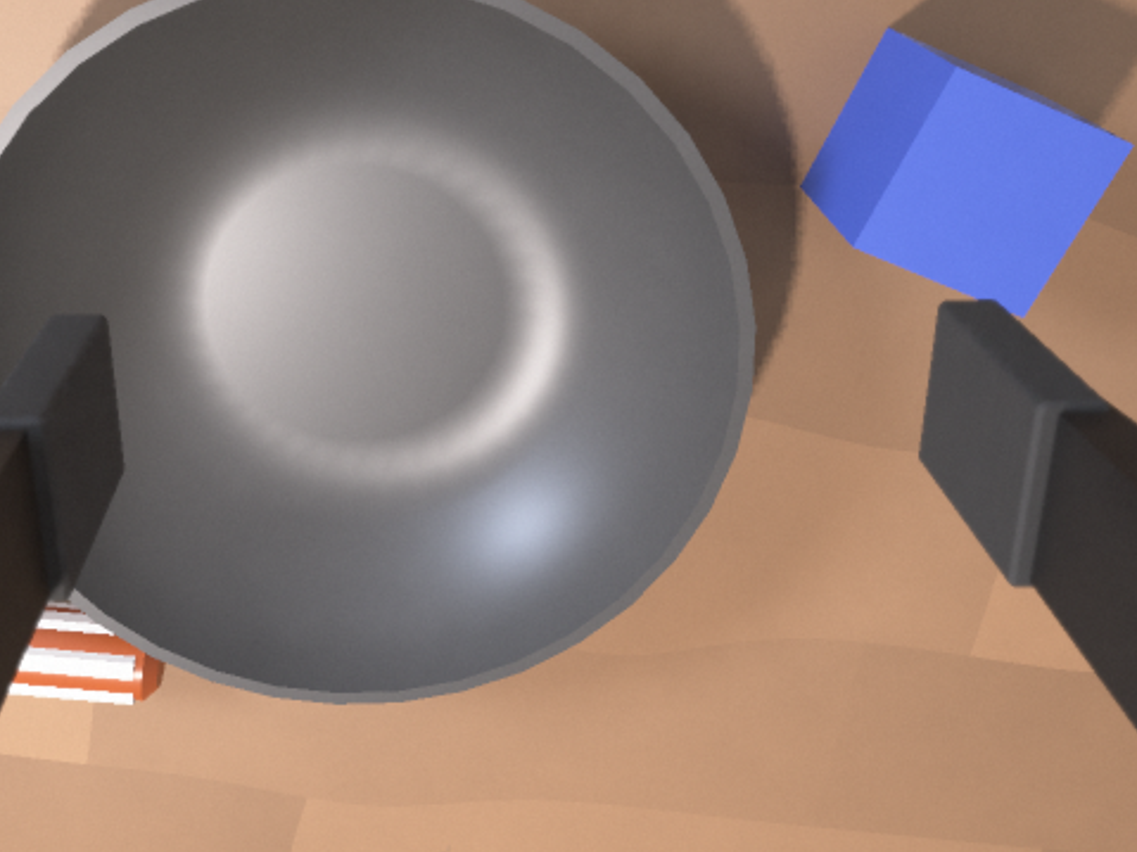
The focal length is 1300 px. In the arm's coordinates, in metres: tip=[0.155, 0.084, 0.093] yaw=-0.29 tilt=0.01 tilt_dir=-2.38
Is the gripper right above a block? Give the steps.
Block: at (960, 174)
Where the gripper would land: (481, 120)
Offset right in the image ≈ 0.086 m
Offset up in the image ≈ -0.004 m
Image right, in the arm's axes = (cos(yaw), sin(yaw)) = (cos(-0.29), sin(-0.29)) = (0.958, -0.286)
Image up, in the arm's axes = (-sin(yaw), cos(yaw)) = (0.286, 0.958)
Move = offset right × image right + offset up × image up = 0.086 × (0.958, -0.286) + (-0.004) × (0.286, 0.958) = (0.081, -0.028) m
Goal = tip + move = (0.155, 0.084) + (0.081, -0.028) = (0.236, 0.056) m
Length of the move = √(0.081² + (-0.028)²) = 0.086 m
Lined up (within 0.02 m)? 0.086 ≥ 0.02, so no
